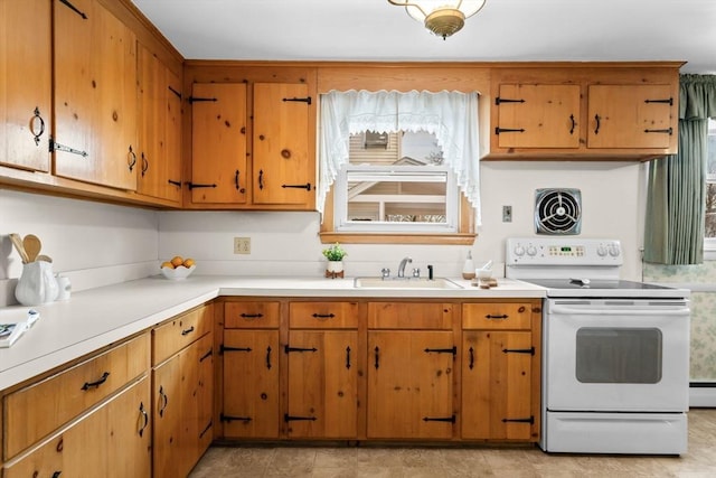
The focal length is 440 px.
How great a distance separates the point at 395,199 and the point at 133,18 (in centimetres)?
186

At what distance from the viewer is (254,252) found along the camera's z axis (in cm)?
303

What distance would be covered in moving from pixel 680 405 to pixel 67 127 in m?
3.15

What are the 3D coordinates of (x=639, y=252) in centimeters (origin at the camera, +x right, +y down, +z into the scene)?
(192, 9, 302)

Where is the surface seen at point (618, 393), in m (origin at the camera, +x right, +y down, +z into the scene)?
(1.39, 0.82, 2.36)

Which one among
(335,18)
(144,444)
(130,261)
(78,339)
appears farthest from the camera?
(130,261)

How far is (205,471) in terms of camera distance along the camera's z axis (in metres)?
2.22

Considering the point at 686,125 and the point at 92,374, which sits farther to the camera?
the point at 686,125

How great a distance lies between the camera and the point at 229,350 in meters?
2.42

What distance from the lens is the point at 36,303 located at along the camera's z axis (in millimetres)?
1759

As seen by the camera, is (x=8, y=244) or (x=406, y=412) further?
(x=406, y=412)

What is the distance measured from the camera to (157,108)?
238 cm

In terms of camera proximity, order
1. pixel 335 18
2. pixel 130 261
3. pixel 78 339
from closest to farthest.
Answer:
pixel 78 339
pixel 335 18
pixel 130 261

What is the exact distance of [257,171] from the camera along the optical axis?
2.74 m

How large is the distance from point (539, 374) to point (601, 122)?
1.56 m

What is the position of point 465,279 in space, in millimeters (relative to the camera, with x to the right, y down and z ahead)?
(707, 264, 2895)

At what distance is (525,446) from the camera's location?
8.14 ft

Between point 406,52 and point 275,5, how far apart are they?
85 cm

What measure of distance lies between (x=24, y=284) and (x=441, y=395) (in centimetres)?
202

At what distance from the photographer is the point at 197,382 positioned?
7.07 ft

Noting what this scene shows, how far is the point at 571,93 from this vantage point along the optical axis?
8.90 feet

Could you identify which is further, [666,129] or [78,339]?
[666,129]

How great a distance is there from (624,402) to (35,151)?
2.89 metres
